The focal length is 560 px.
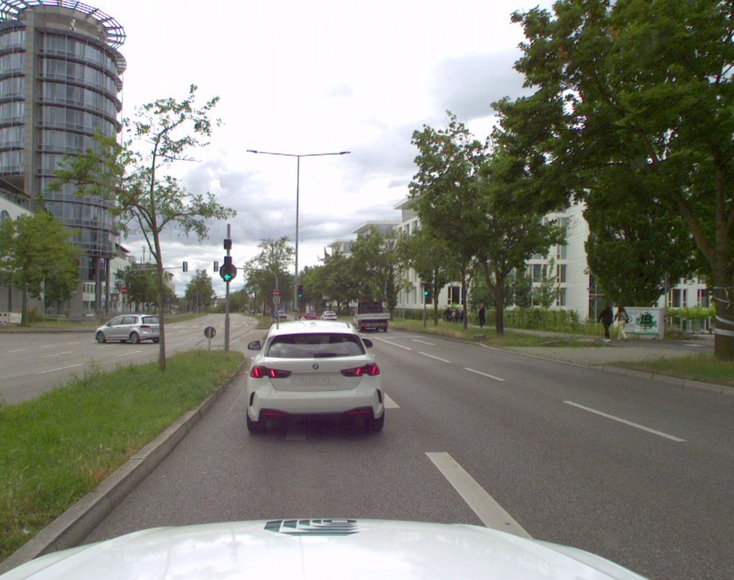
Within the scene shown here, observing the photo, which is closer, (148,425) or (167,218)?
(148,425)

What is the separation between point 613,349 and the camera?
21745 mm

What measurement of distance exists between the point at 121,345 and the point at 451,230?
17.7 metres

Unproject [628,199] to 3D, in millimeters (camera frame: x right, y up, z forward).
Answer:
(6785, 2334, 15886)

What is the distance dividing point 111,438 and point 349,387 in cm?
276

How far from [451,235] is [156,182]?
21106mm

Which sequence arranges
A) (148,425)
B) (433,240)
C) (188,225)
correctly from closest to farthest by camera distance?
(148,425)
(188,225)
(433,240)

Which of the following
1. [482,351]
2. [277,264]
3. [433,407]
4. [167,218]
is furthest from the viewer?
[277,264]

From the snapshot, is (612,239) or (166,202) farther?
(612,239)

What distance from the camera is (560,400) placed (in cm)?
999

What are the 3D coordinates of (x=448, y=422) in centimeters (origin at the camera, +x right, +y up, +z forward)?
(109, -181, 796)

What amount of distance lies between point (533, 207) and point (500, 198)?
4.16 ft

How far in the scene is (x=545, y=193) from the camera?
55.8 feet

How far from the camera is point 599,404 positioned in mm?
9583

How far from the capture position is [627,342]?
982 inches

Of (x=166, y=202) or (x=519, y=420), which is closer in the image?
(x=519, y=420)

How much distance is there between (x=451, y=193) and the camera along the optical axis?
27.2m

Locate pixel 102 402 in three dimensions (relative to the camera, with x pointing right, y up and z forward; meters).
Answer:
(-4.06, -1.70, 8.17)

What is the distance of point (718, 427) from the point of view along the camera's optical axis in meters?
7.77

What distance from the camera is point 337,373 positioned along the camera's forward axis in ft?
21.9

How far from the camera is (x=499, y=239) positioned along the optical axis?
28.4m

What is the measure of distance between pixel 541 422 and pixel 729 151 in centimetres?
1144

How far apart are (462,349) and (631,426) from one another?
1509 cm
